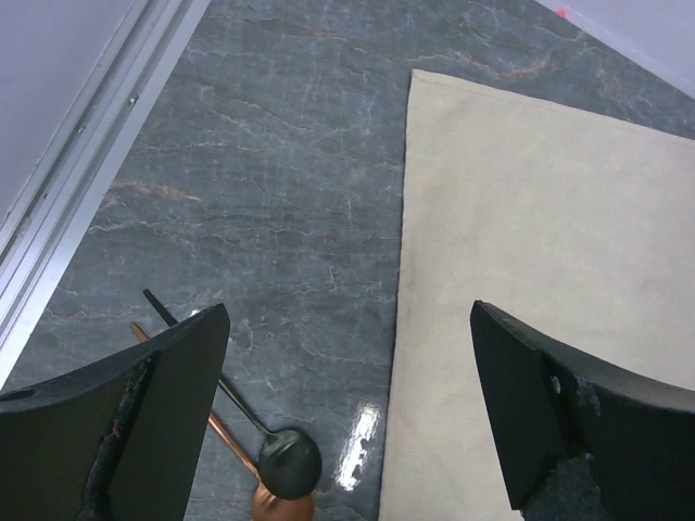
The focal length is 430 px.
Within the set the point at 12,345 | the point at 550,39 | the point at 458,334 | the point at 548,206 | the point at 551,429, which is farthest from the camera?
the point at 550,39

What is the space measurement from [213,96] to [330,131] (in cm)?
10.9

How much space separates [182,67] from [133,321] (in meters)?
0.225

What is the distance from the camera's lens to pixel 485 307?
0.137 meters

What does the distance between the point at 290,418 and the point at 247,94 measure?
11.39 inches

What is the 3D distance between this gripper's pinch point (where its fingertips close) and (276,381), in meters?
0.235

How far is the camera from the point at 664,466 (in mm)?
58

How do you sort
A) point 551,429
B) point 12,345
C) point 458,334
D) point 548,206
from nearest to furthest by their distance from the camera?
point 551,429 < point 12,345 < point 458,334 < point 548,206

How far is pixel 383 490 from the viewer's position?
36.9 cm

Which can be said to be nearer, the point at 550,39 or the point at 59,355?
the point at 59,355

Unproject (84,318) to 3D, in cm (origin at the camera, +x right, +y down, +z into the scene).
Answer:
(-21.1, 4.4, 32.9)

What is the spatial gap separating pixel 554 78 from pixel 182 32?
0.395 m

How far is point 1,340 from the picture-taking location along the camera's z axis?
314mm

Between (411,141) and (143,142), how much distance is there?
0.244 m

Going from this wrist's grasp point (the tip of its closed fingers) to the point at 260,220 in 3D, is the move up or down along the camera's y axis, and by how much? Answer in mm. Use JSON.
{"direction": "up", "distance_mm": 55}

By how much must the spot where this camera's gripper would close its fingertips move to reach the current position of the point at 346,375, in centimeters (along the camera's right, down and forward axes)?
(-0.4, 8.1, 22.6)

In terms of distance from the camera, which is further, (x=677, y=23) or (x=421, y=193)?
(x=677, y=23)

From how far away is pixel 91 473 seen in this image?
0.234 ft

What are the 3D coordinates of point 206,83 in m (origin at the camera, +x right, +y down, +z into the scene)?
(-0.132, -0.161, 0.379)

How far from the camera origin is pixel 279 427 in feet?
1.165

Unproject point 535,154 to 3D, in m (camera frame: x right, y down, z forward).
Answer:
(0.197, -0.116, 0.458)

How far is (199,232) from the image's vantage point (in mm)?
360

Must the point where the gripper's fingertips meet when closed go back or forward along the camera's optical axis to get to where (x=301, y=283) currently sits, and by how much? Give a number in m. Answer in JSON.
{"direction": "forward", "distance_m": 0.227}

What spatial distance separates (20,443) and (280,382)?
314mm

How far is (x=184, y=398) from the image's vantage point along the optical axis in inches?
4.32

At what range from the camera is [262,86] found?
1.283 ft

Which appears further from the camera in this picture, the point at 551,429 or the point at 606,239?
the point at 606,239
